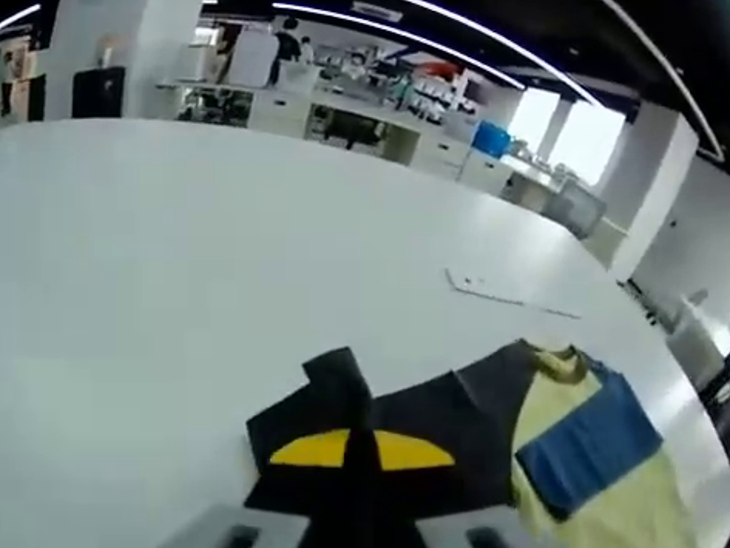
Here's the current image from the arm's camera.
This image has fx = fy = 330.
Question: If you measured from the camera, would pixel (x=124, y=471) or pixel (x=167, y=213) be closer? Format: JSON
Answer: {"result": "pixel (x=124, y=471)"}

Question: Pixel (x=243, y=479) and pixel (x=456, y=36): which one is nearer to the camera? Format: JSON
Answer: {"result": "pixel (x=243, y=479)"}

Question: So how far is pixel (x=243, y=479) from pixel (x=167, y=213)? I need it in cm. A rough figure will do. Format: JSON
Answer: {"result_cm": 37}

